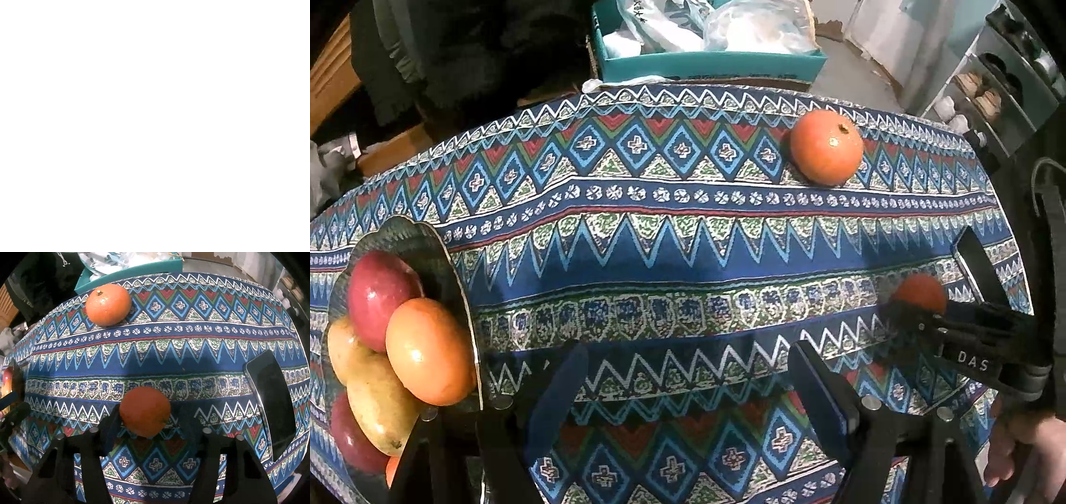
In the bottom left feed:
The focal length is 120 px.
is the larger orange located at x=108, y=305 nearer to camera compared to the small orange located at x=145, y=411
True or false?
false

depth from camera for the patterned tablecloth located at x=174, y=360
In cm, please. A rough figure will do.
14 cm

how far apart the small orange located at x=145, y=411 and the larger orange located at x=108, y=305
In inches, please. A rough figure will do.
5 in

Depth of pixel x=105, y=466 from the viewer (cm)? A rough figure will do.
11 cm

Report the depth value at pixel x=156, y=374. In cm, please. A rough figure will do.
14 cm

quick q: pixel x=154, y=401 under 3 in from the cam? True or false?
false

